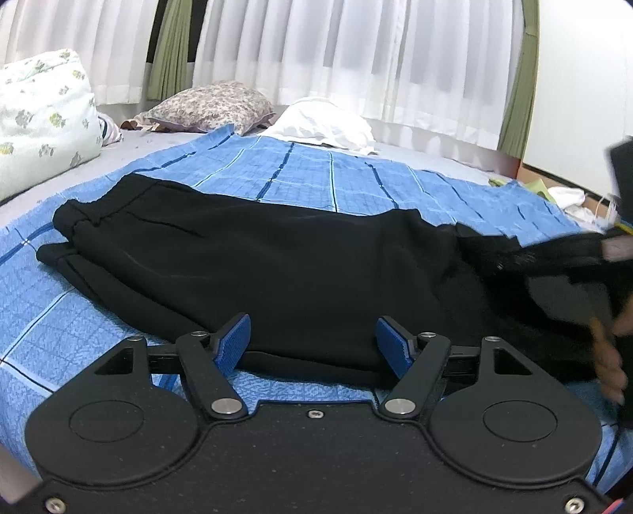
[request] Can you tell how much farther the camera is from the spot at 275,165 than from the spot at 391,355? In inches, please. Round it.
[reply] 19 inches.
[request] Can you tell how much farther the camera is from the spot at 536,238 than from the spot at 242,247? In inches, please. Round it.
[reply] 9 inches.
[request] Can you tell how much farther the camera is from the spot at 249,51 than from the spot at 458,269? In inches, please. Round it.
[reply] 47 inches.
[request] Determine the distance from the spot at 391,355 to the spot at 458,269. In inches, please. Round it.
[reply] 6 inches.
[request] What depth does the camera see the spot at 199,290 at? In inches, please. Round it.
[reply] 7 inches.
